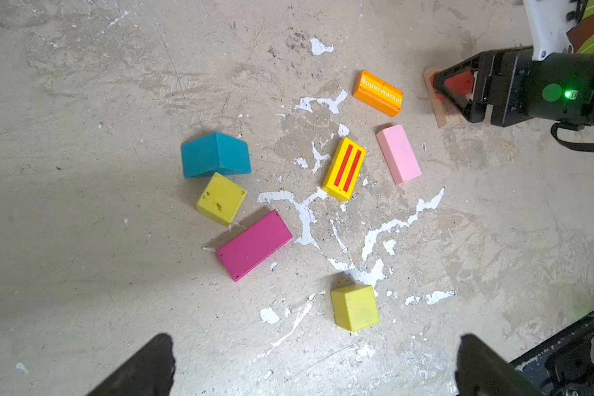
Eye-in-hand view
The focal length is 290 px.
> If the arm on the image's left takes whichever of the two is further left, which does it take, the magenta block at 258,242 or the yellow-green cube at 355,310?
the magenta block
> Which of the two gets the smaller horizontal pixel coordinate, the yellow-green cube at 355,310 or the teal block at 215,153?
the teal block
